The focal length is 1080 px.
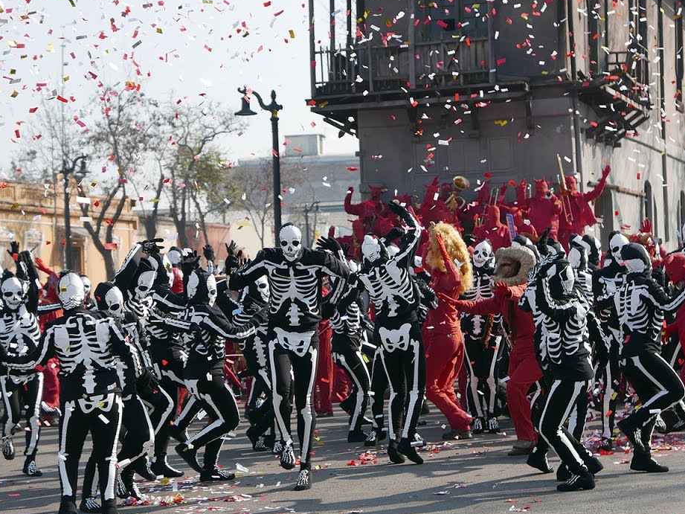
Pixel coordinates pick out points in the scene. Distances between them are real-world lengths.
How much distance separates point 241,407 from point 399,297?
6.70 m

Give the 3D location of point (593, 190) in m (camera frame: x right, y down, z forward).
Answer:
(3.80, -1.00, 16.22)

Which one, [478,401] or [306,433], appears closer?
[306,433]

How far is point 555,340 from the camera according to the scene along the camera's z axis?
8409mm

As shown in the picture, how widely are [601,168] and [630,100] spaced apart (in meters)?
1.77

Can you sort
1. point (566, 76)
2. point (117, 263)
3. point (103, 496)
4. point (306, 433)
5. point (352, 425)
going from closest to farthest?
point (103, 496), point (306, 433), point (352, 425), point (566, 76), point (117, 263)

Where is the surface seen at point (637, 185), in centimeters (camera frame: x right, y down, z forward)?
(789, -191, 2878)

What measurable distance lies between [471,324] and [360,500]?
4022 mm

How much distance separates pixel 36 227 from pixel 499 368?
37.4 metres

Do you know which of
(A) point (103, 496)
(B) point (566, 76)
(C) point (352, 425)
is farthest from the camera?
(B) point (566, 76)

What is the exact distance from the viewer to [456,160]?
2365 cm

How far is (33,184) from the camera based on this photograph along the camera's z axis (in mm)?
43850

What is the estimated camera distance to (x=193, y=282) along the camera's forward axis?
9675mm

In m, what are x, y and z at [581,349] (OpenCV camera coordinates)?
(1.88, 0.73, 8.43)

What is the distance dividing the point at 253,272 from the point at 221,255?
161 ft

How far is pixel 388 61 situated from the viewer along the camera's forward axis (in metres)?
22.8

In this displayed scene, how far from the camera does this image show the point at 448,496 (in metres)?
8.28

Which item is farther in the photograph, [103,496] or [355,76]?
[355,76]

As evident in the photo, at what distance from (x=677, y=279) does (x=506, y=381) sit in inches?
128

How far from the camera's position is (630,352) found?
9036mm

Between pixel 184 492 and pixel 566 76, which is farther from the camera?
pixel 566 76

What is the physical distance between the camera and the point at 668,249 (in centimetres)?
3330

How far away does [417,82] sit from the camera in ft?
73.7
